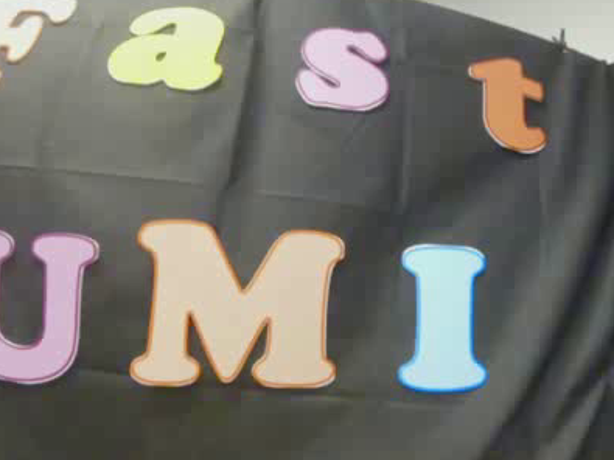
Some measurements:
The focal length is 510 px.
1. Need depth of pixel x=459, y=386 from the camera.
The camera is 86 cm from pixel x=459, y=386.
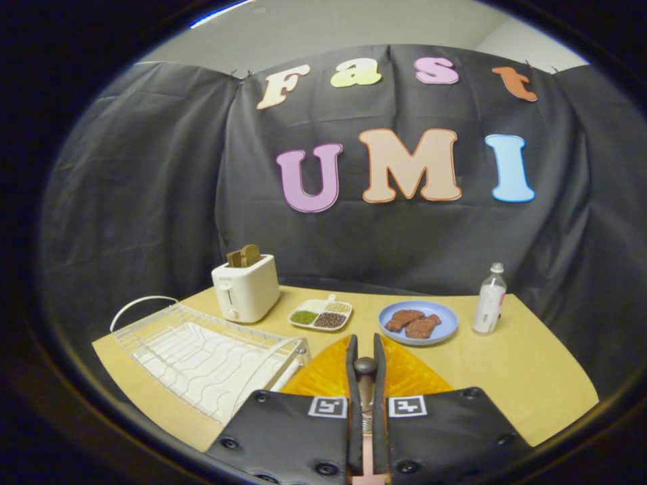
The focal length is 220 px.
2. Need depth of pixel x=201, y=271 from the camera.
The camera is 101 cm from pixel x=201, y=271.
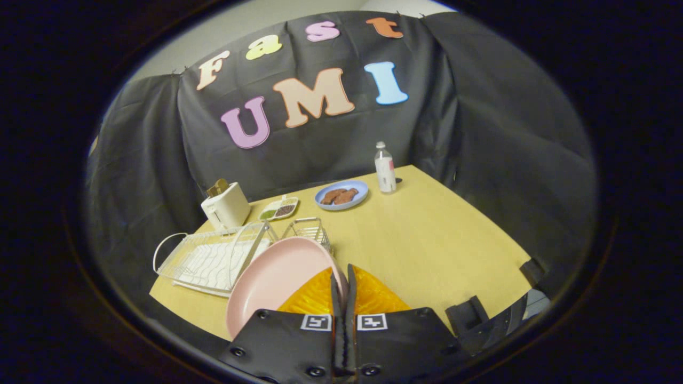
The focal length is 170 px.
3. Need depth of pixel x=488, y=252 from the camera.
The camera is 26 cm from pixel x=488, y=252.
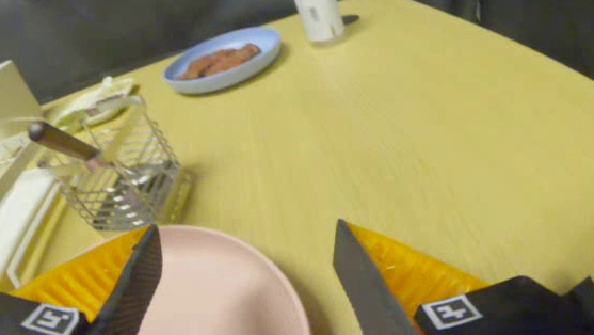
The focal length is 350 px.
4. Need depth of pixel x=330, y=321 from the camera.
The camera is 20 cm from pixel x=330, y=321.
